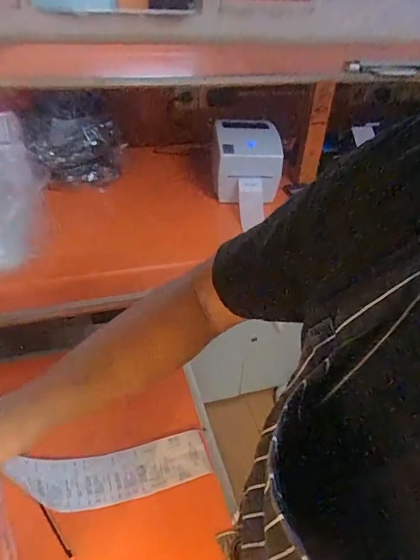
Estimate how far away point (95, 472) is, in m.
0.60
